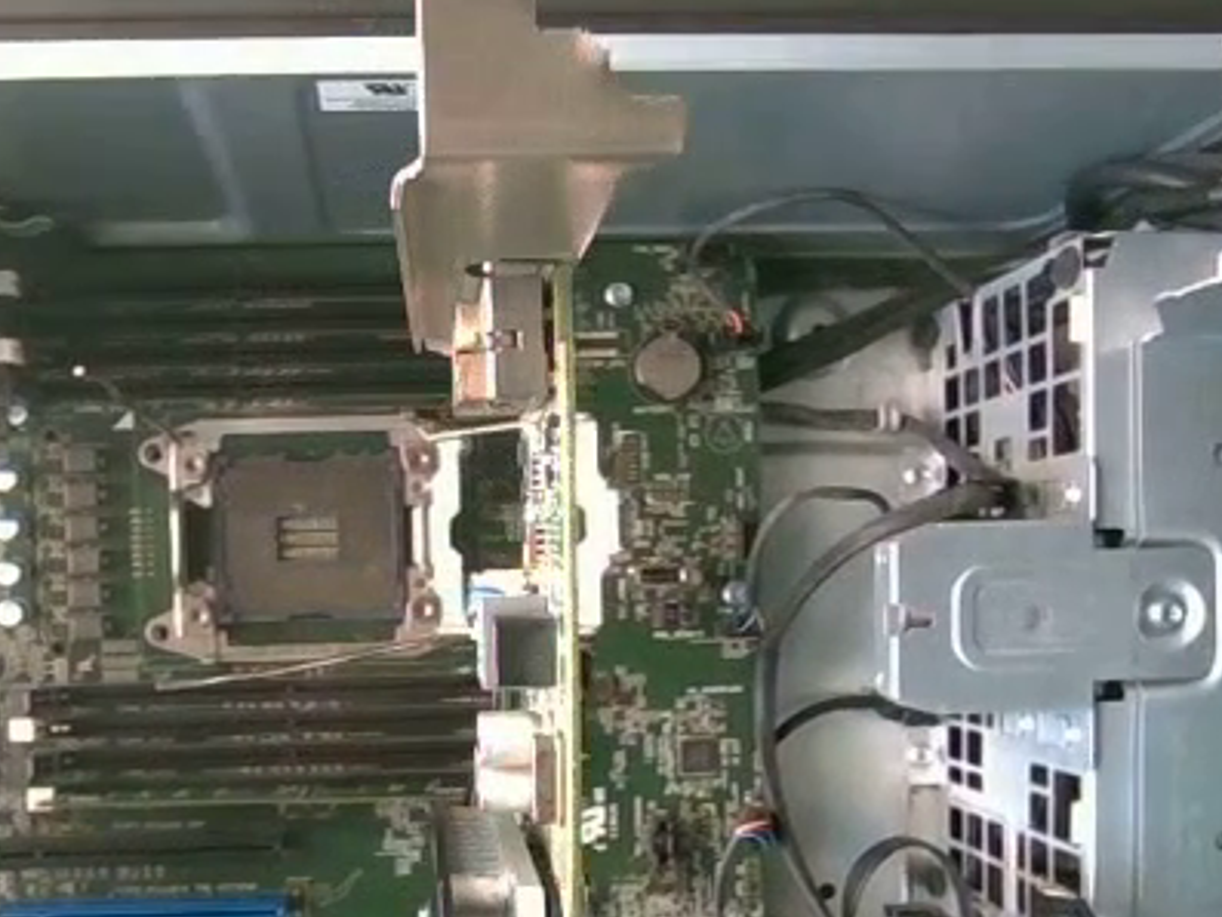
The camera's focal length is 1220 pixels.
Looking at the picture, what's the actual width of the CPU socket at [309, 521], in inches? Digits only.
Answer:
3.4
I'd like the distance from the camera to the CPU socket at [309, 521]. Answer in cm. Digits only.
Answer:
37.8
